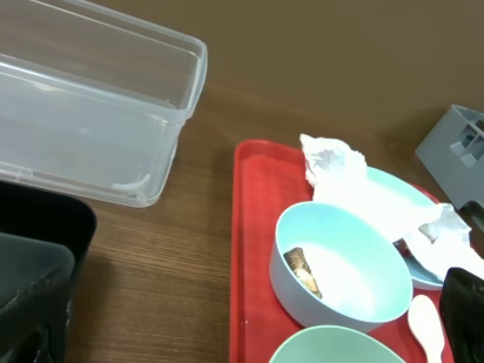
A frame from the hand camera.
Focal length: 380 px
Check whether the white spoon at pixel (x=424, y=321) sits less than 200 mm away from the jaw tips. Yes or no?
No.

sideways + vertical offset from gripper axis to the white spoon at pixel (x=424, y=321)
Right by 154 mm; down by 222 mm.

